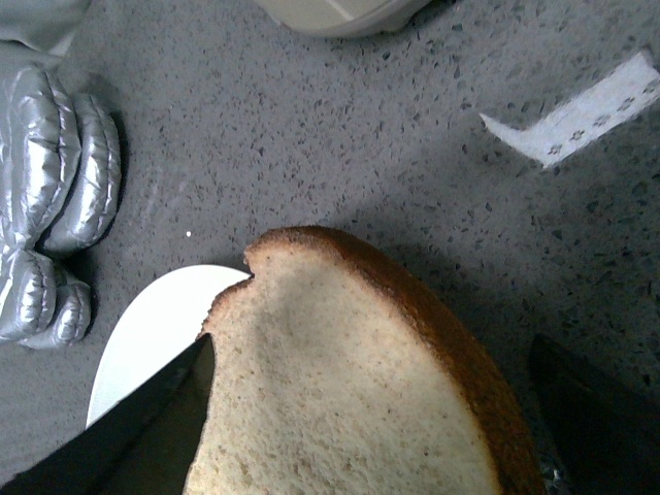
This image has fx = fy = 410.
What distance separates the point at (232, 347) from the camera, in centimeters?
12.6 centimeters.
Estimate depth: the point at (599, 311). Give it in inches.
3.8 inches.
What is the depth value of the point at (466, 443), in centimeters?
7.3 centimeters.
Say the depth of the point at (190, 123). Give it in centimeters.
20.5 centimeters.
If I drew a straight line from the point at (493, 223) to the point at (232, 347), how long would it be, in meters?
0.084 meters.
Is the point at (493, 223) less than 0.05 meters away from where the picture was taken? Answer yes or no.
No.
